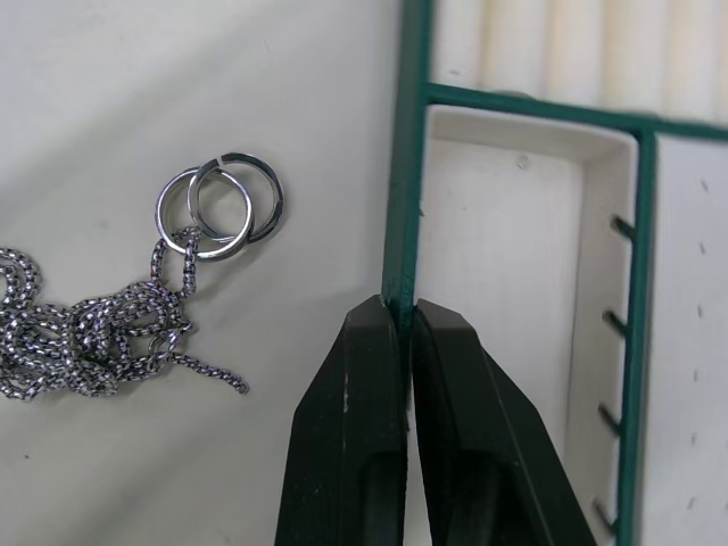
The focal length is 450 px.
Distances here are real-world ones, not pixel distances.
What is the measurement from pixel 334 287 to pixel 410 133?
0.131ft

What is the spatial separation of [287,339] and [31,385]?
0.056 metres

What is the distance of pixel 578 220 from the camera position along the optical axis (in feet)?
0.380

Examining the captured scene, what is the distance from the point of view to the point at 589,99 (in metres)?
0.107

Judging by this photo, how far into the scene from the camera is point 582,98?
10.7 cm

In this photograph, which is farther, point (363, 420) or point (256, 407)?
point (256, 407)

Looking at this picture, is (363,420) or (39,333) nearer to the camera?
(363,420)

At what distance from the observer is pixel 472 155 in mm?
112

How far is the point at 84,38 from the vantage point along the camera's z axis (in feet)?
0.333

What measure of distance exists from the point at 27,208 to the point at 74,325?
2.9cm

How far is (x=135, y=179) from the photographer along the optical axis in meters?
0.104

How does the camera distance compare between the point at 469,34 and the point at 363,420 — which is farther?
the point at 469,34

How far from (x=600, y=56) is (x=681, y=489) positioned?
106 mm

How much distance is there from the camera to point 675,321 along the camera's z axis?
103 mm

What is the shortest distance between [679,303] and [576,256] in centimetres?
2.5

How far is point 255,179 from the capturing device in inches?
4.20

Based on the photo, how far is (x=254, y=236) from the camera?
10.5 centimetres

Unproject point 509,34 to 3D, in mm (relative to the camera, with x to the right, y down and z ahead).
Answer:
(35, -56, 106)

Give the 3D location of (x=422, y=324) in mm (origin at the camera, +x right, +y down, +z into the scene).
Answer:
(11, 10, 83)

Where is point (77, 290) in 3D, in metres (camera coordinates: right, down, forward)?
(-0.067, 0.005, 0.102)

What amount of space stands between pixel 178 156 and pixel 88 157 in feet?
0.067
